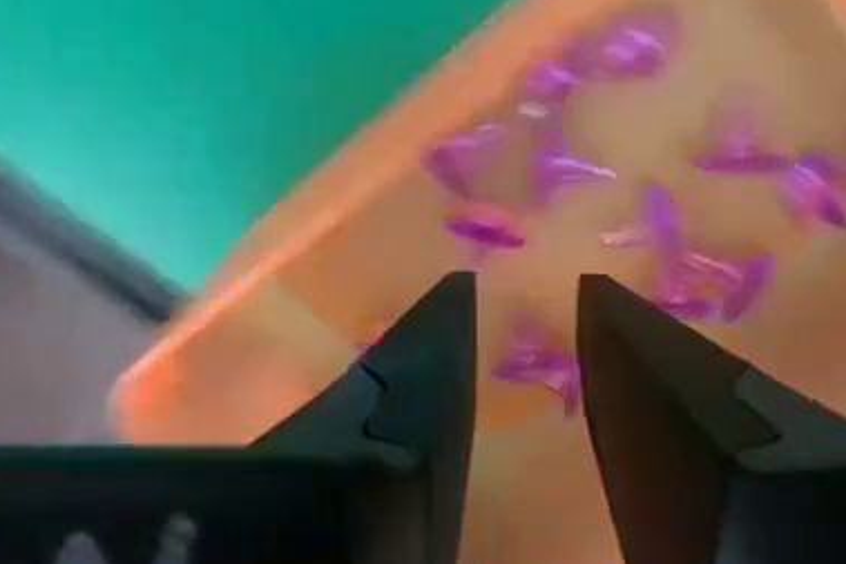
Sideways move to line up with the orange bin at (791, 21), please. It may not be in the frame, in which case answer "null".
It comes to 6.9 cm right.
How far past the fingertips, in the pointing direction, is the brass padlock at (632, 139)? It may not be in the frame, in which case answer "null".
null
